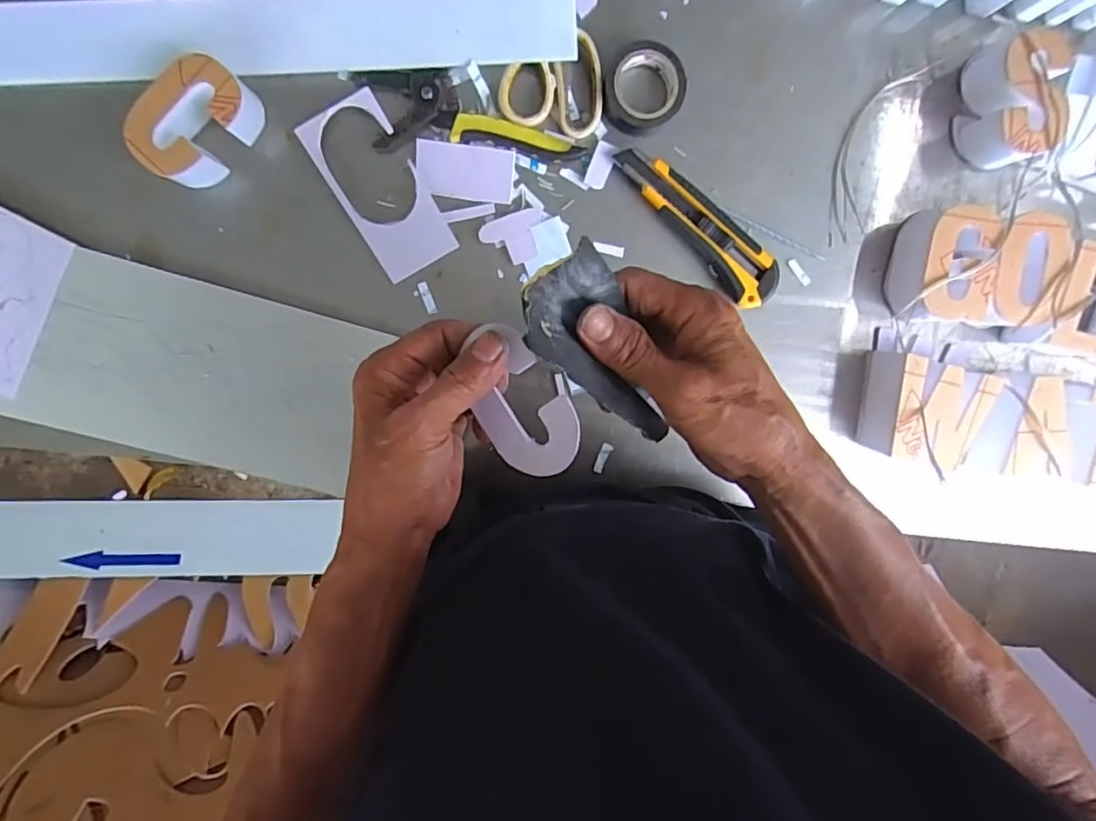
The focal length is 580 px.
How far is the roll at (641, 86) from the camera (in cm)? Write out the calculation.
Edges: (644, 40), (644, 135)
Physical size across the view: about 7.1 cm
Size in the image = 135 - 40 = 95 px
Depth = focal length * physical size / size in the image = 580 * 7.1 / 95 = 43.3 cm
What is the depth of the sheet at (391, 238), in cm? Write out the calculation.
Edges: (330, 108), (427, 266)
Physical size across the view: about 14.0 cm
Size in the image = sqrt((427 - 330)^2 + (266 - 108)^2) = 185 px
Depth = focal length * physical size / size in the image = 580 * 14.0 / 185 = 43.9 cm
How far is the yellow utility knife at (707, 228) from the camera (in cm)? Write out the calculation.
Edges: (627, 149), (764, 303)
Physical size across the view: about 16.2 cm
Size in the image = sqrt((764 - 627)^2 + (303 - 149)^2) = 206 px
Depth = focal length * physical size / size in the image = 580 * 16.2 / 206 = 45.6 cm
